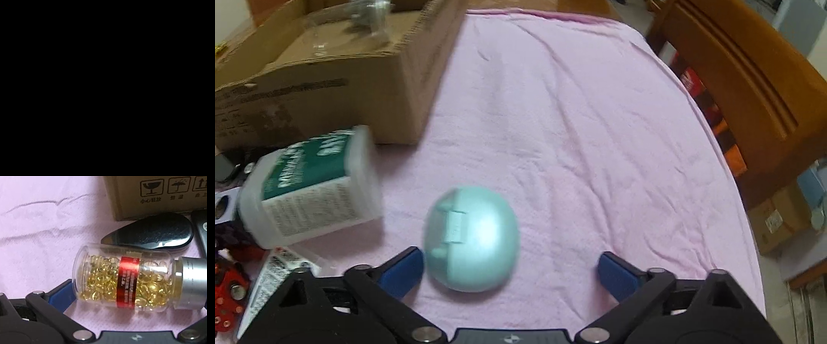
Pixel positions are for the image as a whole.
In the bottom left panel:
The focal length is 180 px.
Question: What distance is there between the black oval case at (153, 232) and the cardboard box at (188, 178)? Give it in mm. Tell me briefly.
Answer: They're about 57 mm apart.

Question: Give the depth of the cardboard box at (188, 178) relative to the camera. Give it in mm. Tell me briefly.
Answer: Around 128 mm.

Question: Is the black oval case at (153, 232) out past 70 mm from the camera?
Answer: Yes

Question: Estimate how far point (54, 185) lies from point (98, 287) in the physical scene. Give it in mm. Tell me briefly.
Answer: Around 167 mm.

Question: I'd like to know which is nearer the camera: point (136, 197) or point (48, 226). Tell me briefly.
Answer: Should be point (136, 197).

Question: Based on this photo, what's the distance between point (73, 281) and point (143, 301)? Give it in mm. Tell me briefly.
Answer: Just about 50 mm.

